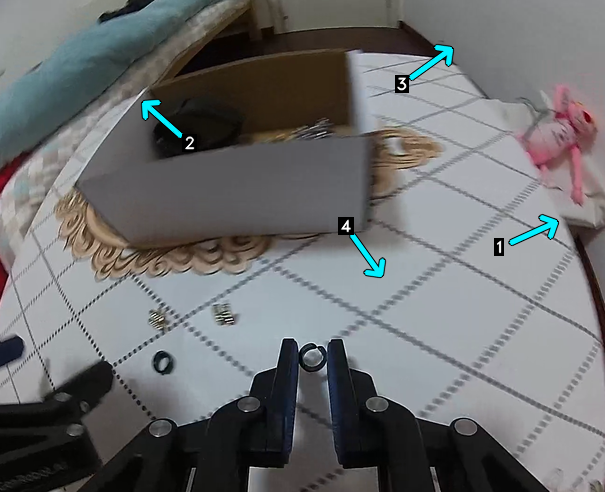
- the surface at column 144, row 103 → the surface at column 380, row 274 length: 23 centimeters
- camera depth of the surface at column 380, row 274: 16 centimeters
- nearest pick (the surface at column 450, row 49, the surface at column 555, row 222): the surface at column 555, row 222
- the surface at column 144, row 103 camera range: 20 centimeters
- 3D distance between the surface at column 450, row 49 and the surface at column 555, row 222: 150 centimeters
